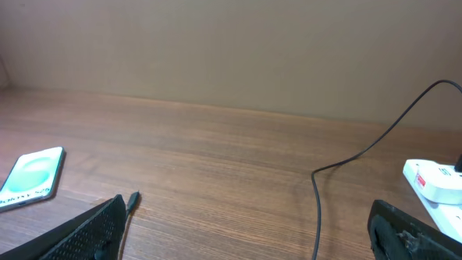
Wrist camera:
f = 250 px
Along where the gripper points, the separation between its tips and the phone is 0.228 metres.
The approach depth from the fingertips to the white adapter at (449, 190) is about 0.172 metres.
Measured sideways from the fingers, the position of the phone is 0.329 metres to the left.
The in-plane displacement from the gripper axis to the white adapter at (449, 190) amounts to 0.246 metres to the right and 0.136 metres down.
